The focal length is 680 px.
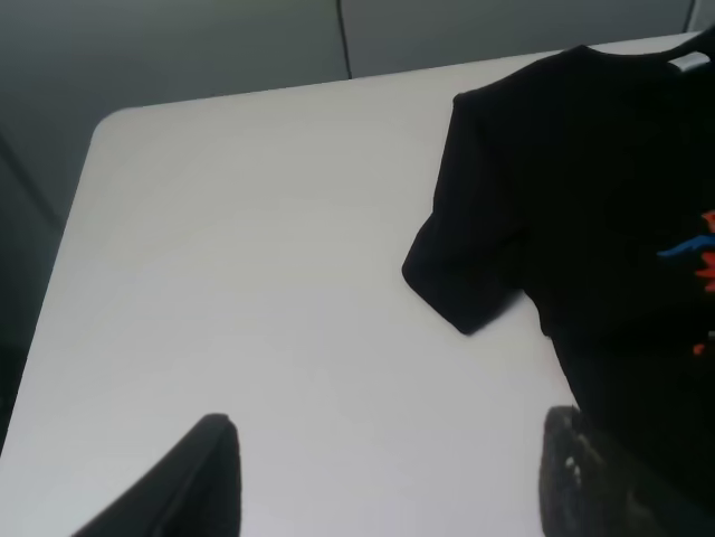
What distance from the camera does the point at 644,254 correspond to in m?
0.48

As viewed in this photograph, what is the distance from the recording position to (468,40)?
2.335 ft

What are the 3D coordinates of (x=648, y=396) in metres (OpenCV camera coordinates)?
(0.181, 0.082, 0.425)

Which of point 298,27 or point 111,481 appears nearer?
point 111,481

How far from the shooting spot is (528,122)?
55.5cm

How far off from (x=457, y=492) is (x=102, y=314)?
11.44 inches

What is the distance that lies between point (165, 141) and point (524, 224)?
0.34 metres

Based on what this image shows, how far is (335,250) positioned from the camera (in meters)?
0.53

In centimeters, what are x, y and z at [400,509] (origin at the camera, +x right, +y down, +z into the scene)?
(2.6, 14.4, 40.2)

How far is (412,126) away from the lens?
23.69 inches

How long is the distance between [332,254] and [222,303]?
91mm

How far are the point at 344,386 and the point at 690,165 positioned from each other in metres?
0.31

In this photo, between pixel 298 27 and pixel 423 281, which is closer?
pixel 423 281

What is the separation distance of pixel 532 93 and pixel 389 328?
24.4 centimetres

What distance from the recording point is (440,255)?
497 millimetres

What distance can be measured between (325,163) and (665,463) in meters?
0.34

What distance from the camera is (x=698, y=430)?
0.41 m

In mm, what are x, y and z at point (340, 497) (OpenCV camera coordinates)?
(-10, 139, 410)

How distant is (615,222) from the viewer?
49.7cm

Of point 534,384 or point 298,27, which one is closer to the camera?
point 534,384

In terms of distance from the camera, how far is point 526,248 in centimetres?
49.5
